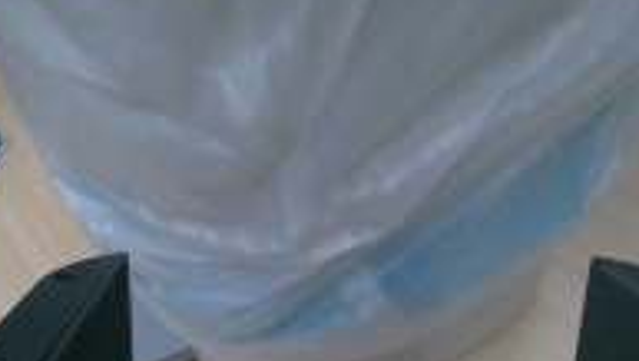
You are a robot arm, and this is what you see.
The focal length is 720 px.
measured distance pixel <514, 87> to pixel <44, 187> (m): 0.312
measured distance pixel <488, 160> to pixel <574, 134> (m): 0.038
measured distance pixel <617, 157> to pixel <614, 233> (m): 0.150
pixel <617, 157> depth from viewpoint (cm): 24.3
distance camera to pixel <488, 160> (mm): 203
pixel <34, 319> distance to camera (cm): 7.8
